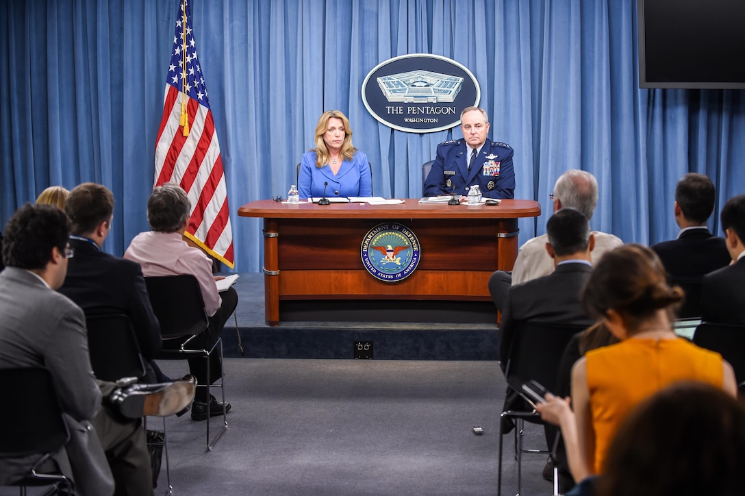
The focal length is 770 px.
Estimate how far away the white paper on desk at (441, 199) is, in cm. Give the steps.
Edges: (418, 200), (461, 199)
Actual size across the line of sight: about 27.5 cm
Size in the image = sqrt((461 - 418)^2 + (200 - 199)^2) = 43 px
Depth = focal length * actual size / size in the image = 770 * 27.5 / 43 = 492.4 cm
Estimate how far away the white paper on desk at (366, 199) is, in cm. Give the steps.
Edges: (348, 199), (384, 199)
Actual size across the line of sight: about 23.3 cm
Size in the image = 384 - 348 = 36 px
Depth = focal length * actual size / size in the image = 770 * 23.3 / 36 = 498.4 cm
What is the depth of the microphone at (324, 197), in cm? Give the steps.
Edges: (324, 181), (327, 204)
Actual size across the line of sight: about 14.4 cm
Size in the image = sqrt((327 - 324)^2 + (204 - 181)^2) = 23 px
Depth = focal length * actual size / size in the image = 770 * 14.4 / 23 = 482.1 cm
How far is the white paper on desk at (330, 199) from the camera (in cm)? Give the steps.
Edges: (307, 200), (348, 199)
Actual size across the line of sight: about 26.6 cm
Size in the image = sqrt((348 - 307)^2 + (200 - 199)^2) = 41 px
Depth = focal length * actual size / size in the image = 770 * 26.6 / 41 = 499.6 cm
